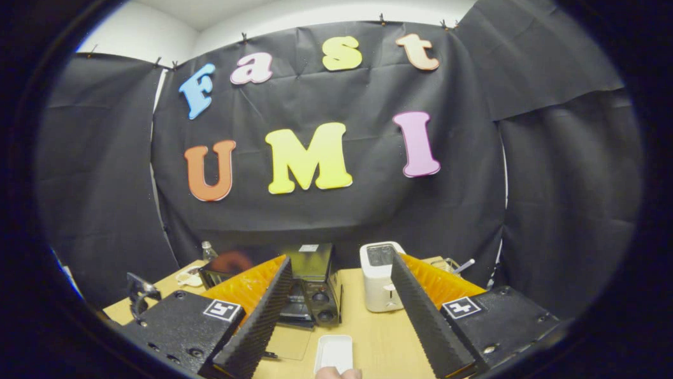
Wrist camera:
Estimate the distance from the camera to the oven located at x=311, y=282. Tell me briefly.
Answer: 37.4 centimetres from the camera.
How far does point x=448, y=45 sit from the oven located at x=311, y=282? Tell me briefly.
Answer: Approximately 131.1 centimetres.
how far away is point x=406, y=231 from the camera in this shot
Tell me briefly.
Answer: Looks like 83.0 centimetres.
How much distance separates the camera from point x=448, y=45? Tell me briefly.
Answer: About 70.8 centimetres from the camera.
